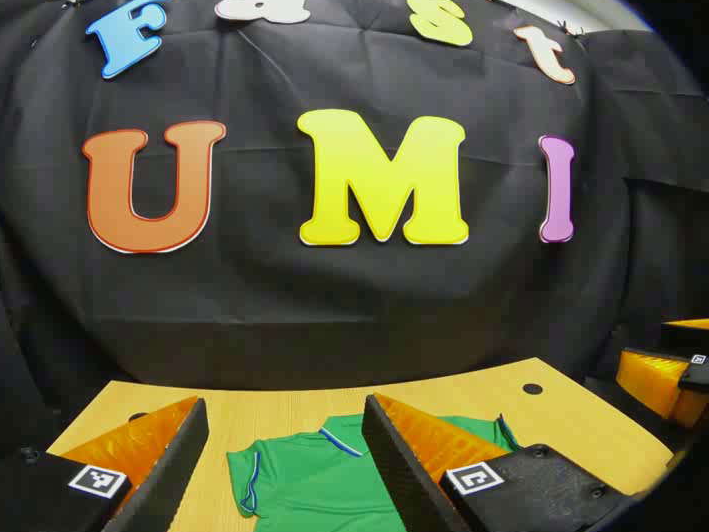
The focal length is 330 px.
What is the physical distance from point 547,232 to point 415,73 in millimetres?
522

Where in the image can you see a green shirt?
(323, 518)

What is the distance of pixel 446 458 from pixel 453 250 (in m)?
0.601

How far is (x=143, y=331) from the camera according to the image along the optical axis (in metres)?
0.531

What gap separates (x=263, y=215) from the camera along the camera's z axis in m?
0.572

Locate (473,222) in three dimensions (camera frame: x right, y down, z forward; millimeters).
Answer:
(258, -104, 649)

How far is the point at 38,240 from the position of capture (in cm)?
42.6

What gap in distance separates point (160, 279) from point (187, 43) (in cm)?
64.1

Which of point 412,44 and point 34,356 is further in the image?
point 412,44

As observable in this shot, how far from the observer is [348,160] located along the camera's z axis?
1.943 feet

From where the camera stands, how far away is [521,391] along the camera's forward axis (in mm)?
602

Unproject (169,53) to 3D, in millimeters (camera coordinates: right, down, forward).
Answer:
(-393, -580, 496)

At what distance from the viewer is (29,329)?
1.391ft

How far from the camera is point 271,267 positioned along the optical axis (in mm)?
580

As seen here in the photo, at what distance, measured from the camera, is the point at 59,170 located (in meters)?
0.444

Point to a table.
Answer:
(213, 518)

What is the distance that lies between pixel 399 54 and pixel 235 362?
87.5 cm
